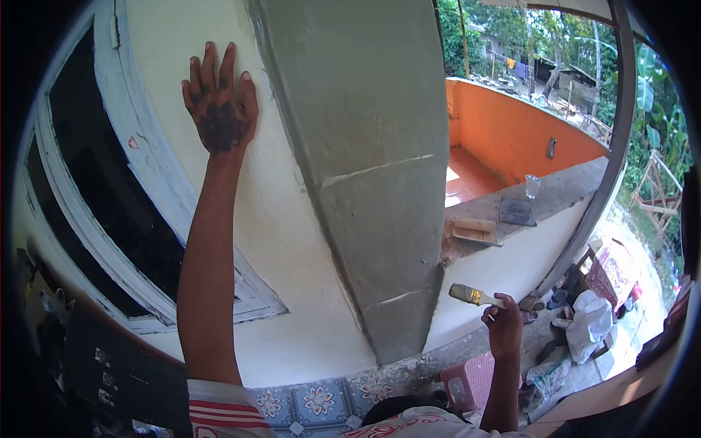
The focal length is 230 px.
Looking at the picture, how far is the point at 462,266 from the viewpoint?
632 mm

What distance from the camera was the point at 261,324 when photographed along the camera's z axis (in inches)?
26.48

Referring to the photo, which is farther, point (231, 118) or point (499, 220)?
point (499, 220)

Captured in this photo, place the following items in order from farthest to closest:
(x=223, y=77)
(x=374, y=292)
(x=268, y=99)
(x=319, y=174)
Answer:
1. (x=374, y=292)
2. (x=319, y=174)
3. (x=268, y=99)
4. (x=223, y=77)

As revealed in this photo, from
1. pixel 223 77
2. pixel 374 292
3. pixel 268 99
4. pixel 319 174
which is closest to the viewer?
pixel 223 77

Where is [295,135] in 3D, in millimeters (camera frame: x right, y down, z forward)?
(-95, -135, 323)

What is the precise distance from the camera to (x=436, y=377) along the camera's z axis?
1182 mm

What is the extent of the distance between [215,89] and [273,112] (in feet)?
0.327

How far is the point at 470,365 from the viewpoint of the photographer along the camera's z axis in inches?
32.91

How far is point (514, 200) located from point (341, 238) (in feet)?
2.160

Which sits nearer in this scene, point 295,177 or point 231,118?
point 231,118

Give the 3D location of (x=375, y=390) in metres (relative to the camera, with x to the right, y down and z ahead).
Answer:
(0.127, 1.131, 1.203)

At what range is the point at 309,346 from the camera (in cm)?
87.2

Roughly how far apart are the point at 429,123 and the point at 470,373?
1100mm

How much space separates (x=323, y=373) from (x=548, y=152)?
286.3 centimetres

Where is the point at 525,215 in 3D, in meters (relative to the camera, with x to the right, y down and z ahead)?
(0.621, -0.025, 0.653)

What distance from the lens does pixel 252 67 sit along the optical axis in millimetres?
243

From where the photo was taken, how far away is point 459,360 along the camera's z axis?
1.244 metres

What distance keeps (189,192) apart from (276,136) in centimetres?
20.3

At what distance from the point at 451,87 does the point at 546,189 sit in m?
2.907

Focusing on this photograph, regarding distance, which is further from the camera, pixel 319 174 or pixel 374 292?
pixel 374 292

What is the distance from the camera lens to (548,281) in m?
1.152

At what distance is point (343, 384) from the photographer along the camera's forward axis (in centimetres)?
127.1
